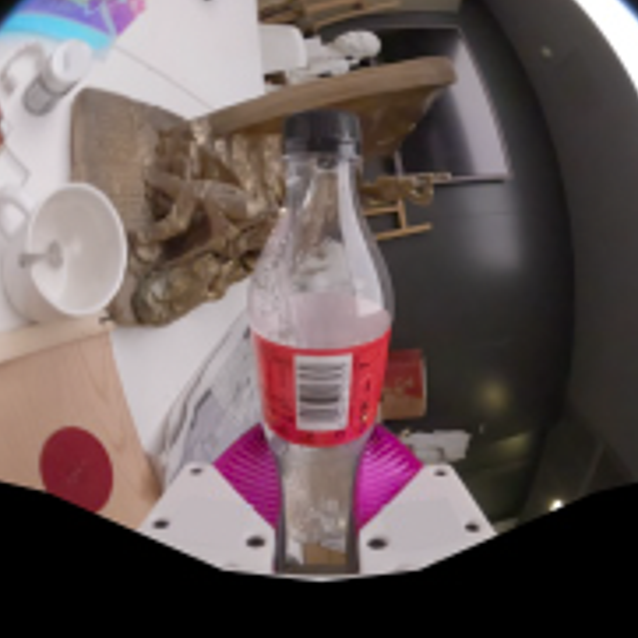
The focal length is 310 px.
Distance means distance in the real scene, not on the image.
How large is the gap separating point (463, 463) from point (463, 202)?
7.640ft

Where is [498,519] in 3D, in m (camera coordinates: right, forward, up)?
(2.218, 2.677, -2.567)

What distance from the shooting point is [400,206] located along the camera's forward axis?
2.018m

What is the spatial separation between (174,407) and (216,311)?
0.182 metres

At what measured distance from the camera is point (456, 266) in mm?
2078

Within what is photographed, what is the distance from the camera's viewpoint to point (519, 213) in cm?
188.8

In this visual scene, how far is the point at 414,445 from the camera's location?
2.017 metres

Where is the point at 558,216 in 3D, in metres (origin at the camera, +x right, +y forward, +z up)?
(1.956, 1.818, 0.799)

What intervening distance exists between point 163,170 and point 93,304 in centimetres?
20.1

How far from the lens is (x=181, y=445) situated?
31.2 centimetres

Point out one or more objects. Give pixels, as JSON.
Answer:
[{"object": "white table", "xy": [174, 51]}, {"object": "bright strip", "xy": [632, 51]}]

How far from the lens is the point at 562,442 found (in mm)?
2139

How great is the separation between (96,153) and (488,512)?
4120 mm

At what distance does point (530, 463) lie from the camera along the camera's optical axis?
243.8cm

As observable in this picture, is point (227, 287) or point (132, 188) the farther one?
point (227, 287)

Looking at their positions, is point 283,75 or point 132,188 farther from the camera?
point 283,75

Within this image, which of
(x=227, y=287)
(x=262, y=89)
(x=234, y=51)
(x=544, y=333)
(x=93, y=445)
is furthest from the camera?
(x=544, y=333)

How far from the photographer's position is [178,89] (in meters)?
0.355
